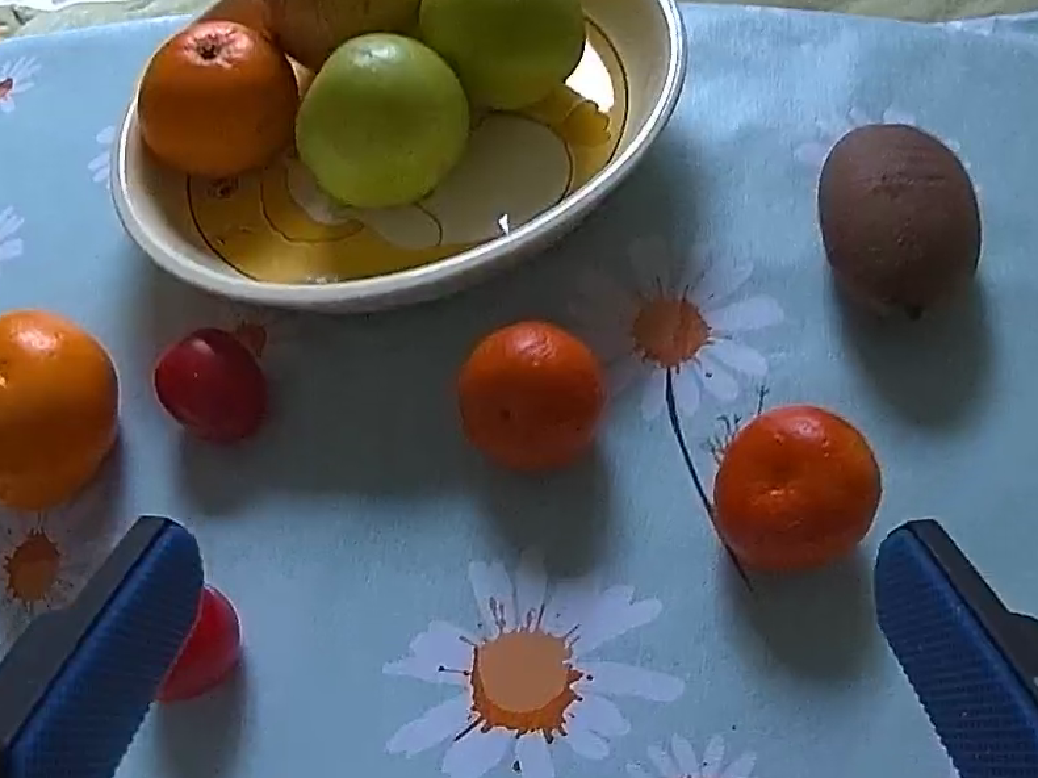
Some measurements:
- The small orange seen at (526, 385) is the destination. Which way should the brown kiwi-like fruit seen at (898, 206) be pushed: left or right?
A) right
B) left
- B
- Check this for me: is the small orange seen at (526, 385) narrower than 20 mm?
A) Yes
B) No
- B
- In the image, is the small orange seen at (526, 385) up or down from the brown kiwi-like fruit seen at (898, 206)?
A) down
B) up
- A
